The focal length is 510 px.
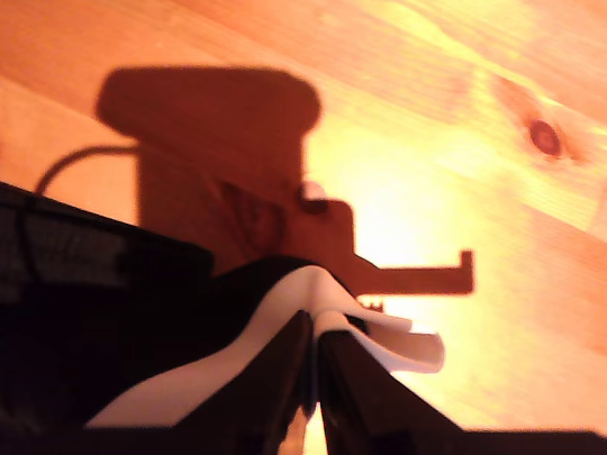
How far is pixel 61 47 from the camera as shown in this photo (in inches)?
8.90

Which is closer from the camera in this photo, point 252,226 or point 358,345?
point 358,345

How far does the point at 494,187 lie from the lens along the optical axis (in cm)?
23.2

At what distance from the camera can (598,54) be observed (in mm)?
233

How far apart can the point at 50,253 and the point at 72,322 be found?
0.031m

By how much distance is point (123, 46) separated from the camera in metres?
0.227

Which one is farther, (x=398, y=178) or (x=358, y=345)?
(x=398, y=178)

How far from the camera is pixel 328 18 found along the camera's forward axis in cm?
23.0

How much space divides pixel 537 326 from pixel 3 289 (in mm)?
232

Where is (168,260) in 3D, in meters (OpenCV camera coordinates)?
(-0.059, 0.014, 0.222)

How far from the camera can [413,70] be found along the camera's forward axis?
0.231 m

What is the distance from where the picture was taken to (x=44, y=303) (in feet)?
0.709

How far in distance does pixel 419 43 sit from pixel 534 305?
0.426ft

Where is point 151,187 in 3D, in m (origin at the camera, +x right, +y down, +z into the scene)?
(-0.068, -0.018, 0.227)

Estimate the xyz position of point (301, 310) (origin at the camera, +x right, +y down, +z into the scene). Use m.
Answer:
(0.000, 0.021, 0.130)

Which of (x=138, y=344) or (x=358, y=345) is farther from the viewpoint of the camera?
(x=138, y=344)

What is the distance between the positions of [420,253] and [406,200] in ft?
0.081

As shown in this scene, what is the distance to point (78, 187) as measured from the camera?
22.6 cm

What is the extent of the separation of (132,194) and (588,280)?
20.9 centimetres

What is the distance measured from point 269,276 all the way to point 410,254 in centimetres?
6.5

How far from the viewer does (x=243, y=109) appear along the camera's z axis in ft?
0.750
